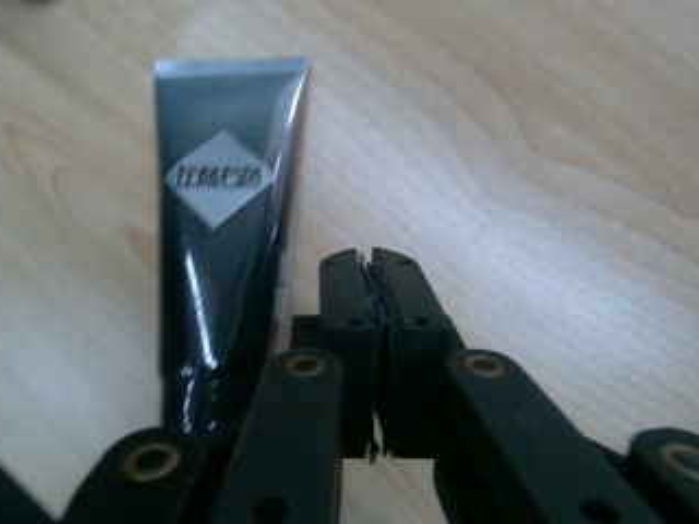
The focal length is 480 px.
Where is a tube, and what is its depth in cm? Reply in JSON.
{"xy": [228, 103], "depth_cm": 17.9}
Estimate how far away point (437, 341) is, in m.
0.077
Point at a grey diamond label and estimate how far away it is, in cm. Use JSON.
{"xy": [221, 175], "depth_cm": 16.7}
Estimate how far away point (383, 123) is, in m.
0.185
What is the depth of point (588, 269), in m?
0.174
